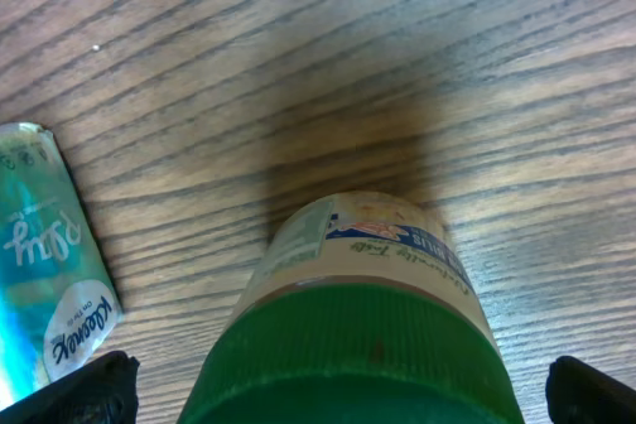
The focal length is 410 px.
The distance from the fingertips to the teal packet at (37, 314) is 8.8 cm.
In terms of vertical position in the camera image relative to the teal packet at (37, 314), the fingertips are further down.
